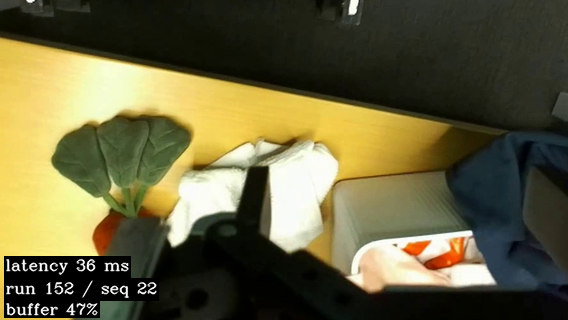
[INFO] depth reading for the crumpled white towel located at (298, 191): 57 centimetres
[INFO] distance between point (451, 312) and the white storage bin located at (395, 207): 45 centimetres
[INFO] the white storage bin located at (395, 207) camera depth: 53 centimetres
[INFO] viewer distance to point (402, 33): 128 centimetres
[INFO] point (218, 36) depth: 125 centimetres
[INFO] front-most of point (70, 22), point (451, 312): point (451, 312)
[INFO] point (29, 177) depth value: 57 centimetres
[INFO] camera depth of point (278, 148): 58 centimetres
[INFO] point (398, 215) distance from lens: 52 centimetres
